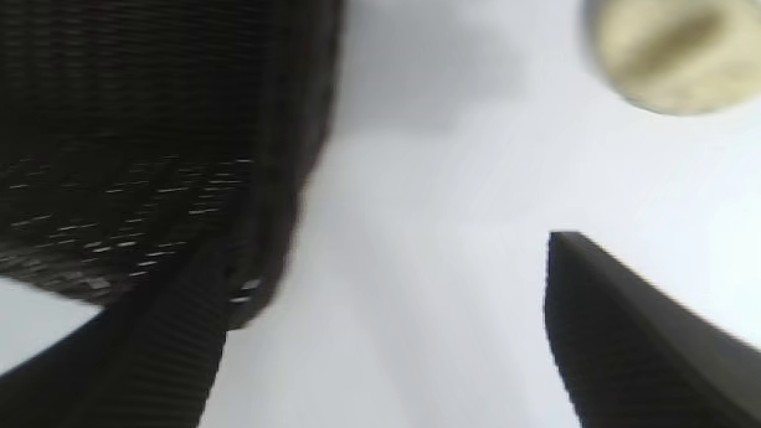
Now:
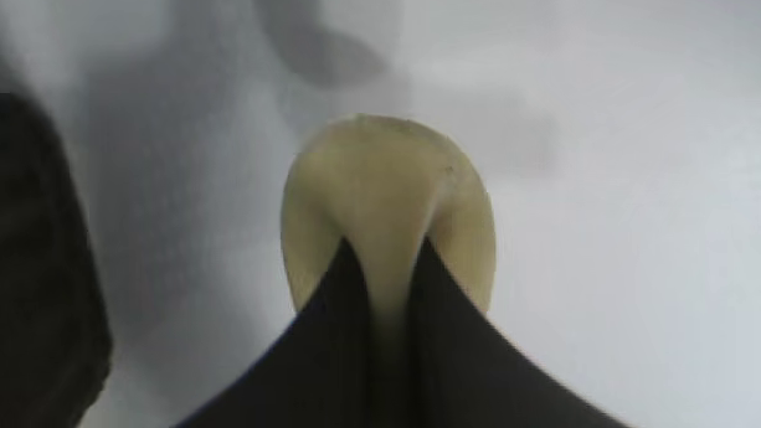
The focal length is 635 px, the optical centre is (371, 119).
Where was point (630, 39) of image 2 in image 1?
out of view
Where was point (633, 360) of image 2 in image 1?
out of view
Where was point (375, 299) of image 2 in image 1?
on the gripper
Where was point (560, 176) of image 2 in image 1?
out of view
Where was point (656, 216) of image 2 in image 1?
out of view
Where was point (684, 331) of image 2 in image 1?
out of view
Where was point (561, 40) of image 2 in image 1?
out of view
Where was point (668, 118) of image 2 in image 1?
out of view
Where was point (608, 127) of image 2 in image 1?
out of view
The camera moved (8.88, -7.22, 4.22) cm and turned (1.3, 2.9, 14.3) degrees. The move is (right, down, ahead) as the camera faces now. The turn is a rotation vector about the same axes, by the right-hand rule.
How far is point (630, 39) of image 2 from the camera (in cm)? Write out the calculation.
Match in image 1: out of view, so can't triangulate
Estimated depth ≈ 20.6 cm
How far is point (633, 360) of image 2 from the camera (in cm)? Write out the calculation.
Match in image 1: out of view, so can't triangulate
Estimated depth ≈ 21.8 cm
